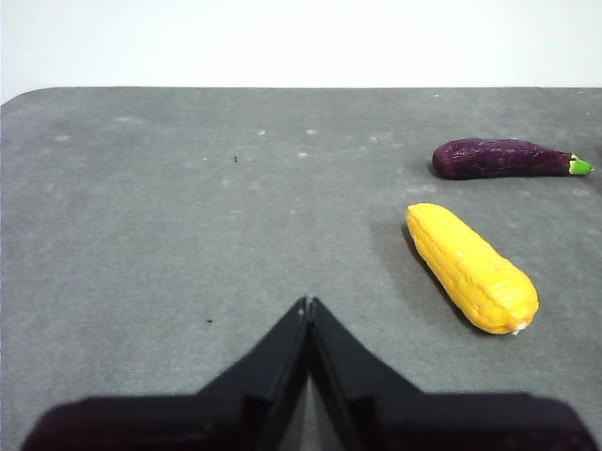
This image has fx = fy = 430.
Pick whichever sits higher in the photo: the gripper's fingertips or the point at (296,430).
the gripper's fingertips
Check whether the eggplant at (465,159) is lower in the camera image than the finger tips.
no
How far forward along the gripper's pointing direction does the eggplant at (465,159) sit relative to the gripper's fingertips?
0.32 m
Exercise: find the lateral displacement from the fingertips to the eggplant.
0.16 m right
